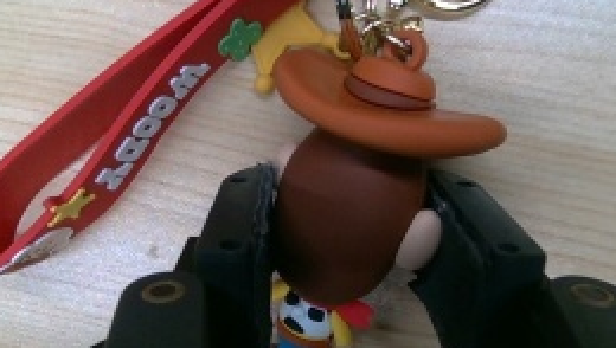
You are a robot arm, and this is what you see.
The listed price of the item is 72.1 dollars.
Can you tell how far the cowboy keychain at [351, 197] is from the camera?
Roughly 0.079 m from the viewpoint.

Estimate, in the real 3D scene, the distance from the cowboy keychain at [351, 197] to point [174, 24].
~0.047 m

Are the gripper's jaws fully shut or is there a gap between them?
There is a gap between them

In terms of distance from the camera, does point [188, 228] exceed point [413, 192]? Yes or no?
Yes

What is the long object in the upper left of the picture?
A red strap

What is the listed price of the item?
The listed price is 72.1 dollars.

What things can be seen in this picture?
A figure keychain in a hat, a red strap with raised lettering, gold metal hardware, black gripper jaws and a light wood-grain surface.

